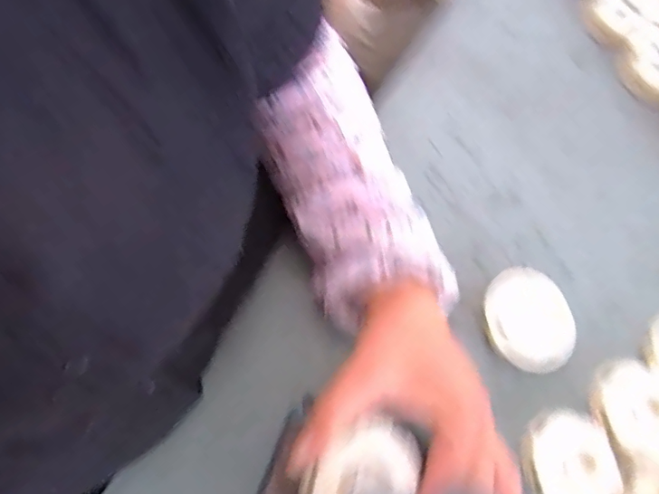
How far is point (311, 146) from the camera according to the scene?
1.159 ft

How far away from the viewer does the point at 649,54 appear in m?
0.443

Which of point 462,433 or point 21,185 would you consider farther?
point 462,433

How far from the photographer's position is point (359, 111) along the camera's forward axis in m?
0.364

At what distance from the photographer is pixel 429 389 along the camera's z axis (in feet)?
0.946

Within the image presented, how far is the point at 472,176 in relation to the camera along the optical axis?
43.2 centimetres

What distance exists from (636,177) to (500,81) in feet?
0.475

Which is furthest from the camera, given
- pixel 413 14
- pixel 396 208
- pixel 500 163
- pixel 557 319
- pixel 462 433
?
pixel 413 14

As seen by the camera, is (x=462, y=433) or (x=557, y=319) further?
(x=557, y=319)

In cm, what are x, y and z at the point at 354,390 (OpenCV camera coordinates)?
(1.4, 7.9, 28.6)

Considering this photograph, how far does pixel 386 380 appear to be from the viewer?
0.944 ft

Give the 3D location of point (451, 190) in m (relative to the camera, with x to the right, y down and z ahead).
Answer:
(0.103, -0.048, 0.430)

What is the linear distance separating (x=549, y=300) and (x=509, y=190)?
0.329 feet

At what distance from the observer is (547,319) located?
0.375 metres

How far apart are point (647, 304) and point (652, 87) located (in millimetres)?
199

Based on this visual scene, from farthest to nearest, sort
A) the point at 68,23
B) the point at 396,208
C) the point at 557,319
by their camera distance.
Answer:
1. the point at 557,319
2. the point at 396,208
3. the point at 68,23

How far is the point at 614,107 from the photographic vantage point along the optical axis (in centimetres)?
45.1

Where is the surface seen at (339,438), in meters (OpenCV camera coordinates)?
(0.006, 0.103, 0.277)

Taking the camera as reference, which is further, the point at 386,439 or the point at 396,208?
the point at 396,208

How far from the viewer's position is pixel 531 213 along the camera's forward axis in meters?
0.420

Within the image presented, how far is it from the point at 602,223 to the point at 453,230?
4.87 inches

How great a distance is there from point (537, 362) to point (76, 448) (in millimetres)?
297

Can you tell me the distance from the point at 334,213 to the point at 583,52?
312 mm
